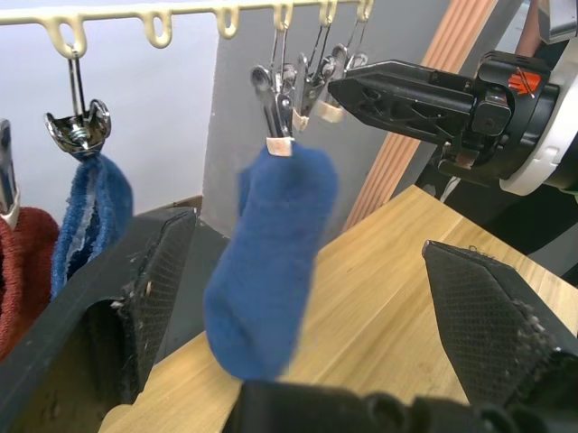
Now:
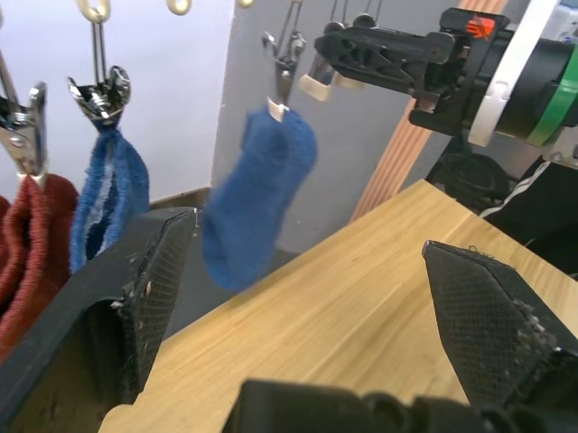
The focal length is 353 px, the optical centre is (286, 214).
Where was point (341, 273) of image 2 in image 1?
[337, 284]
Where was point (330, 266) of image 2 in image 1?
[326, 277]
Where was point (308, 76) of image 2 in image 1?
moved
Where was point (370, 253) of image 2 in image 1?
[365, 261]
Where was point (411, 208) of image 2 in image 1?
[403, 215]
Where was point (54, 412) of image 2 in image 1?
on the gripper
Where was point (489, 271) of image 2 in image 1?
on the gripper
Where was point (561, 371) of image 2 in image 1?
on the gripper
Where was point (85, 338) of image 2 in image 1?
on the gripper
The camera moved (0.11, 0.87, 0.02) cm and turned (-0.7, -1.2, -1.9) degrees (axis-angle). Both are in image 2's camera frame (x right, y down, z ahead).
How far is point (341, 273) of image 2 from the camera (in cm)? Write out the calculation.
Match in image 1: (337, 284)
Lens distortion: small
Without the rotation = (337, 284) rotated by (0.7, 1.2, 1.9) degrees = (342, 282)
Parallax in y = 282 − 273 = 9 px, too small to triangulate
Estimated depth ≈ 38.5 cm
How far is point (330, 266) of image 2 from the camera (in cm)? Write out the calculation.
Match in image 1: (326, 277)
Lens distortion: small
Without the rotation = (326, 277) rotated by (0.7, 1.2, 1.9) degrees = (331, 274)
Parallax in y = 274 − 266 = 8 px, too small to triangulate
Estimated depth ≈ 38.9 cm
